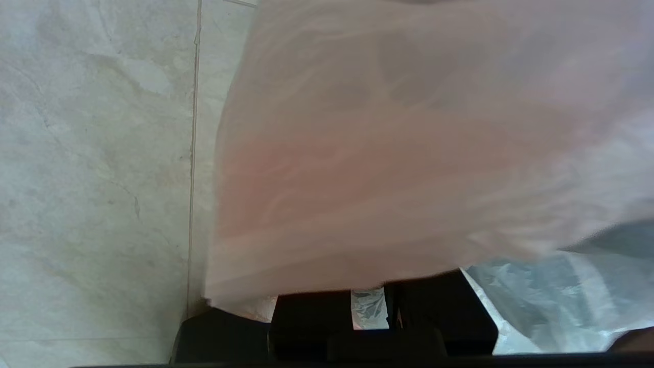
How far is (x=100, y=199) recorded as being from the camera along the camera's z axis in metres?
0.43

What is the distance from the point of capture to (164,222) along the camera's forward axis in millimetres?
461

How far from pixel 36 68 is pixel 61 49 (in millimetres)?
34

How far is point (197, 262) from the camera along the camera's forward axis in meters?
0.52

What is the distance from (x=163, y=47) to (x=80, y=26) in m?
0.07

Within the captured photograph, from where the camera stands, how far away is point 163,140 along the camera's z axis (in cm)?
38.9

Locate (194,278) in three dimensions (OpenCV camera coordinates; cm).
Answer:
(-21.0, 14.6, 53.7)

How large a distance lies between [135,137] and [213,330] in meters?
0.32

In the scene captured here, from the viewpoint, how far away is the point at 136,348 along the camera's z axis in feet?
2.08

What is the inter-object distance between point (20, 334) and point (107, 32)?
554 mm

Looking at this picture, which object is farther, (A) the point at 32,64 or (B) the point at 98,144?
(B) the point at 98,144

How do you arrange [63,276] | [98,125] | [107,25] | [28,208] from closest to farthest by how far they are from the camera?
[107,25] → [98,125] → [28,208] → [63,276]

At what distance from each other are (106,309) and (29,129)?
13.14 inches

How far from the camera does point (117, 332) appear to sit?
23.50 inches

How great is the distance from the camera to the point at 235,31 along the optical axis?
0.33 m

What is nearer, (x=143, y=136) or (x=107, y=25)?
(x=107, y=25)

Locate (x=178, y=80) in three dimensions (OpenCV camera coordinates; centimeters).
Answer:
(-15.4, -11.3, 34.9)

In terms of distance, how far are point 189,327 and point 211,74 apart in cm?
39.6

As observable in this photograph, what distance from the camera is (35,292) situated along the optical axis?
1.661 feet

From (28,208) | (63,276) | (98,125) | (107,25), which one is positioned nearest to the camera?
(107,25)

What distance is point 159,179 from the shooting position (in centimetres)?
42.0

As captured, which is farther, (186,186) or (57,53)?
(186,186)

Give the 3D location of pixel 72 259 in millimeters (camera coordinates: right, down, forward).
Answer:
(-364, 102, 479)
